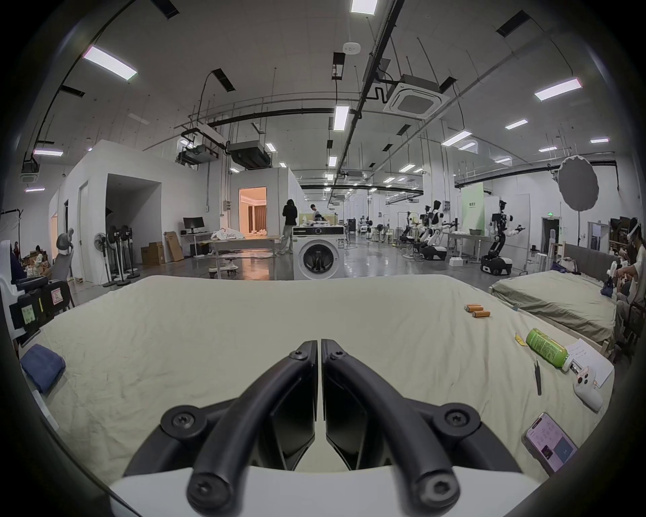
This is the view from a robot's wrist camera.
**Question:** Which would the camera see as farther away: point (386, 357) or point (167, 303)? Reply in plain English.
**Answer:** Of point (386, 357) and point (167, 303), the one farther from the camera is point (167, 303).

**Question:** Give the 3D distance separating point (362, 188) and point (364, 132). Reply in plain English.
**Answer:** The segment joining point (362, 188) and point (364, 132) has a length of 2674 millimetres.

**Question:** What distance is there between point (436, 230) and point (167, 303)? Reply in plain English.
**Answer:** As the crow flies, point (436, 230) to point (167, 303) is 5334 millimetres.

